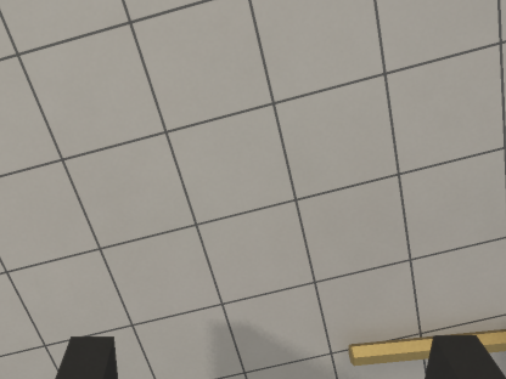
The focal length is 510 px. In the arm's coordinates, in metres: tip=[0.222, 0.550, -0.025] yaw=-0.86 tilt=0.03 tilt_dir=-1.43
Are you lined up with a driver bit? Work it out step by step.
Driver bit: at (423, 343)
Where the gripper would land: (257, 288)
Offset right in the picture ~ 0.037 m
Offset up in the picture ~ -0.014 m
Picture right, in the arm's axes = (cos(yaw), sin(yaw)) = (cos(-0.86), sin(-0.86)) = (0.652, -0.758)
Picture up, in the arm's axes = (-sin(yaw), cos(yaw)) = (0.758, 0.652)
Move = offset right * picture right + offset up * picture up = 0.037 * (0.652, -0.758) + (-0.014) * (0.758, 0.652) = (0.014, -0.037) m
Target = tip + move = (0.222, 0.550) + (0.014, -0.037) = (0.236, 0.513) m
Distance to move = sqrt(0.014**2 + (-0.037)**2) = 0.040 m
Lined up (within 0.02 m)? 0.040 >= 0.02, so no
